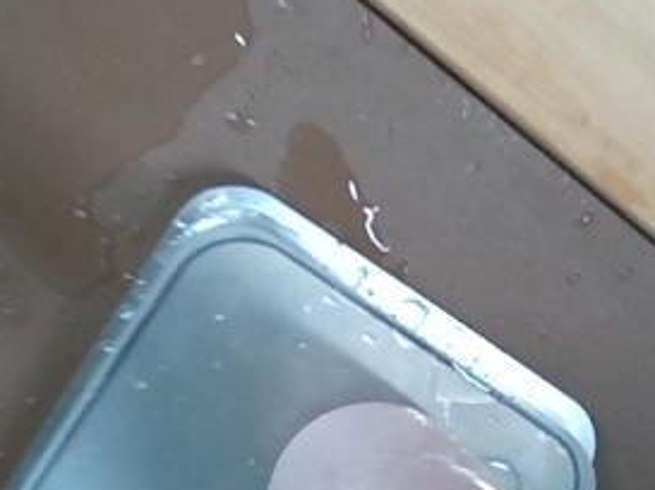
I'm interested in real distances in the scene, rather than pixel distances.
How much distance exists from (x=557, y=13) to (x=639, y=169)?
5.0 centimetres

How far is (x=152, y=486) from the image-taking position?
25.9cm

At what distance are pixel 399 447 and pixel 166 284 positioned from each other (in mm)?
77

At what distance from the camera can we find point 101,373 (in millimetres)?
254

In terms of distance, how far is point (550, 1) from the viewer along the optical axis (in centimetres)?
26.2

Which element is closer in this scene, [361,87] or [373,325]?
[373,325]

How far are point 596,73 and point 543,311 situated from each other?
0.242 ft

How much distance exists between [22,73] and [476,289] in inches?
5.77

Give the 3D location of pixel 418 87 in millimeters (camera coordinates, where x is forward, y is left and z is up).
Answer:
(279, -27, 45)

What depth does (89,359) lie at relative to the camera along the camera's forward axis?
268mm

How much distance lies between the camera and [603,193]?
277mm

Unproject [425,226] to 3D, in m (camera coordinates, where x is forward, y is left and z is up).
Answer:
(0.286, -0.030, 0.005)

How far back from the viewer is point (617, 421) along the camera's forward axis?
301 mm

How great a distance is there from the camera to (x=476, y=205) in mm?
286

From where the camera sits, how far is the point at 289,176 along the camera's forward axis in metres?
0.282

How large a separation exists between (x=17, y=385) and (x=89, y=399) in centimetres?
4.9

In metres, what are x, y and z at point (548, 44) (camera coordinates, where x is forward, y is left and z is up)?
(0.264, -0.061, 0.054)

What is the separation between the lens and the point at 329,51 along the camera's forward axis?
27.6cm
